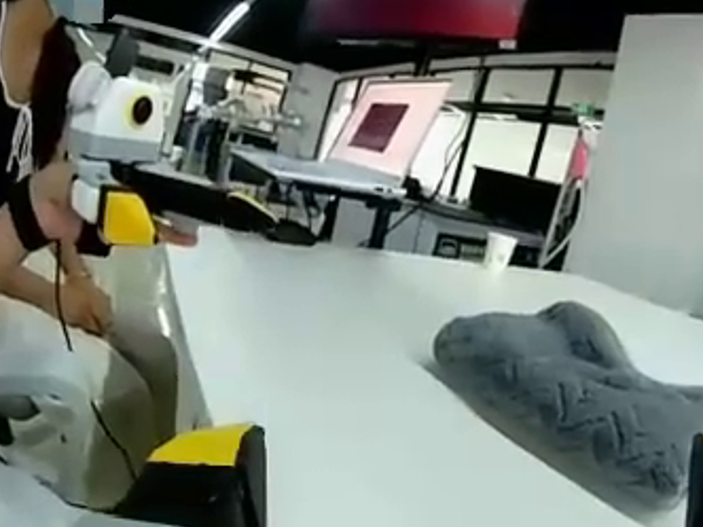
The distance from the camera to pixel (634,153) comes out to 2.365 m.
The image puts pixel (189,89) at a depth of 5.879 m.
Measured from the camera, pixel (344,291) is 0.583 m away.
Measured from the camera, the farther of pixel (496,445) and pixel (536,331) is pixel (536,331).
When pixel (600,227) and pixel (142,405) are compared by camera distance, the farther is pixel (600,227).
